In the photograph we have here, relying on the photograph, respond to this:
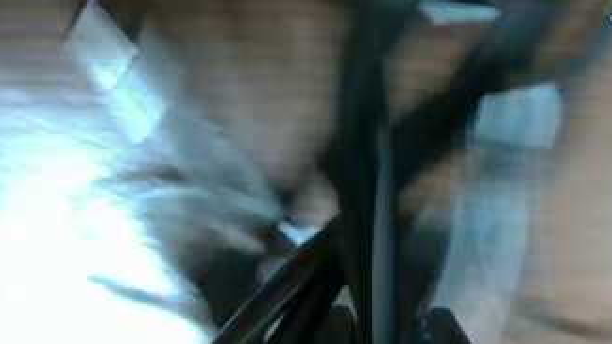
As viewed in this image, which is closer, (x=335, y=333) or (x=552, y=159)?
(x=335, y=333)

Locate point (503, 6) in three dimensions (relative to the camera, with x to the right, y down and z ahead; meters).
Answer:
(0.051, -0.043, 0.151)

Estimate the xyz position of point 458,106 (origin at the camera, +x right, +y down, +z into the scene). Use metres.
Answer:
(0.041, -0.017, 0.160)

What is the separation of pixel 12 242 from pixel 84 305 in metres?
0.02

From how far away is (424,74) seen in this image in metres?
0.15

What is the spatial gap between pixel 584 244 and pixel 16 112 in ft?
0.55

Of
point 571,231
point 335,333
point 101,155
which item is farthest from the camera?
point 571,231

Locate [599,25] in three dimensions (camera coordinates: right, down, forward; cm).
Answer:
(8.3, -4.1, 16.2)

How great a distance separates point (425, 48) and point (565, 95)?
5.0cm

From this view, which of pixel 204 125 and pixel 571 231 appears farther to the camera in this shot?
pixel 571 231

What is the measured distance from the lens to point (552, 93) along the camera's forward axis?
0.17 meters

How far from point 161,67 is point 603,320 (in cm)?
17.6

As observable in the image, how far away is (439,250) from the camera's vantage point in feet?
0.58

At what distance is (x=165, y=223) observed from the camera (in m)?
0.15

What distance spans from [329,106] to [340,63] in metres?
0.01

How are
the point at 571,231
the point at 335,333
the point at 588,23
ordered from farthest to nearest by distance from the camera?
the point at 571,231, the point at 588,23, the point at 335,333

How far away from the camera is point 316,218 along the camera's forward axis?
0.16m

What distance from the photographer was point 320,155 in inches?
6.01

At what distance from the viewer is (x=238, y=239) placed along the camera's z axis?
155mm

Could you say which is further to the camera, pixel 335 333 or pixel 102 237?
pixel 102 237

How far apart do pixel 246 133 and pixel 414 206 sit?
0.05 m

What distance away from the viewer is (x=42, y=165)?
0.14 metres

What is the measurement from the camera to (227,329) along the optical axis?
164 millimetres
